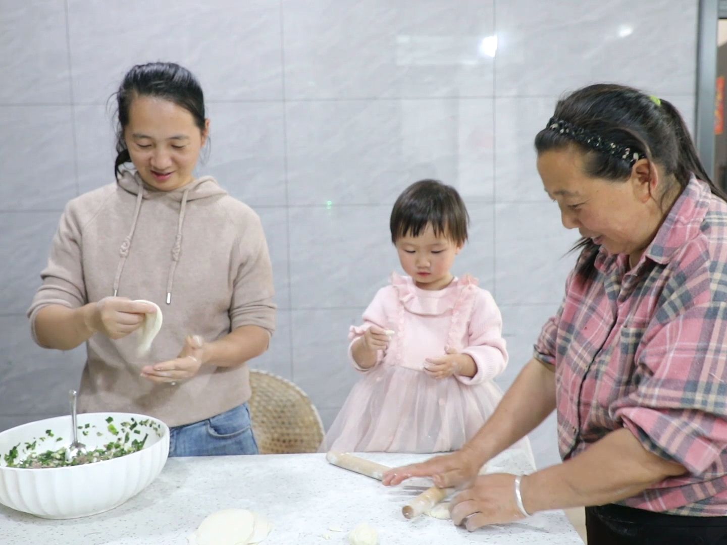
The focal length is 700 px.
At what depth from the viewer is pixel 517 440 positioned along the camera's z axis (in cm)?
138

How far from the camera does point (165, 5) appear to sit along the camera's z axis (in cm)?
281

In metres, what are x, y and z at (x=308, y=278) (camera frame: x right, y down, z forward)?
(-0.23, 0.03, 2.97)

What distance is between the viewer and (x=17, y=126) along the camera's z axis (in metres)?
2.87

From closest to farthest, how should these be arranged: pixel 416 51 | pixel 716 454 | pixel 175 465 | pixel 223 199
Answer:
pixel 716 454 < pixel 175 465 < pixel 223 199 < pixel 416 51

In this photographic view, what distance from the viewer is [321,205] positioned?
2.93 metres

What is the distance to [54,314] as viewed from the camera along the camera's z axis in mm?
1484

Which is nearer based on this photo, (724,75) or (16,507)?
(16,507)

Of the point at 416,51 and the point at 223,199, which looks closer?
the point at 223,199

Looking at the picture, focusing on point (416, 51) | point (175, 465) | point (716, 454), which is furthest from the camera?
point (416, 51)

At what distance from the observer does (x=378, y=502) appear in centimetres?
122

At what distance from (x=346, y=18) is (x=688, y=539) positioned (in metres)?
2.33

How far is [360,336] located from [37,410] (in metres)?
1.80

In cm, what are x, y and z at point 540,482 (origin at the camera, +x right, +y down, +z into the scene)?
(27, 33, 108)

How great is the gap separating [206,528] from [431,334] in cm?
94

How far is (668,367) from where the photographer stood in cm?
99

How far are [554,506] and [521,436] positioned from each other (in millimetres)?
313

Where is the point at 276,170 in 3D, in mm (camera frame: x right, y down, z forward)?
(-360, -421, 2911)

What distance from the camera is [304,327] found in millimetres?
2995

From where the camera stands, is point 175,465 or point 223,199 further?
point 223,199

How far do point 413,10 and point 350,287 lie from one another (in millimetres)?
1157

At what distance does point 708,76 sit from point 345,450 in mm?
2150

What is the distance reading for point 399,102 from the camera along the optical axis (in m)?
2.88
